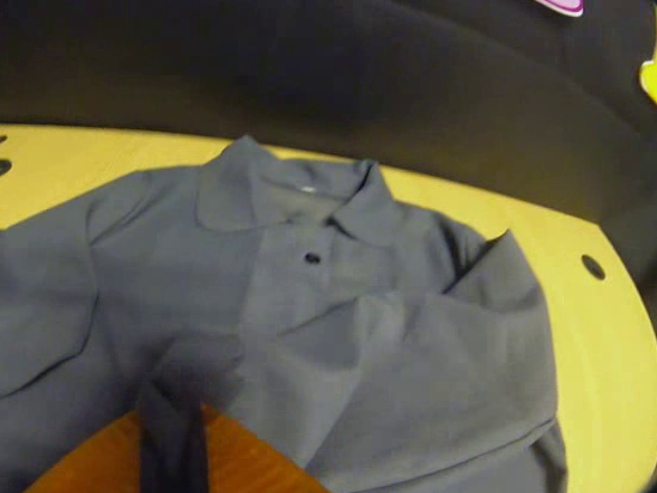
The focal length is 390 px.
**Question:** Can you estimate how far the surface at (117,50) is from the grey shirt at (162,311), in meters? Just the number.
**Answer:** 0.317

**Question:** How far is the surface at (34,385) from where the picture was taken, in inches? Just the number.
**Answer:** 6.3

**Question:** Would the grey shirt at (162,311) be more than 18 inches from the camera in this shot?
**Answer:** no

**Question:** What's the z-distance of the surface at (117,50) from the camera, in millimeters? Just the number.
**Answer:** 317

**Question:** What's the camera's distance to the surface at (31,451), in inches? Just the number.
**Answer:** 5.0

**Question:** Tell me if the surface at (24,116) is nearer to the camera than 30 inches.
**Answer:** yes

